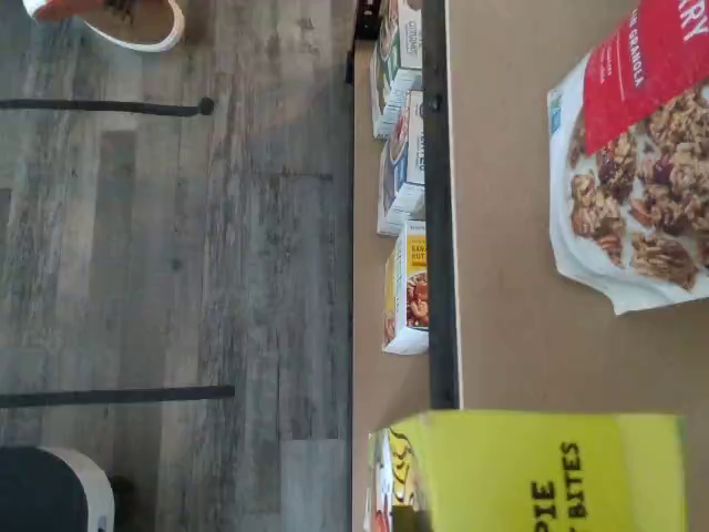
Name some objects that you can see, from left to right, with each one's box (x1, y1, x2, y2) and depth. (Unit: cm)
green white food box: [370, 0, 422, 139]; 86.6 cm
yellow white food box: [382, 221, 429, 355]; 77.3 cm
red granola bag: [547, 0, 709, 314]; 26.0 cm

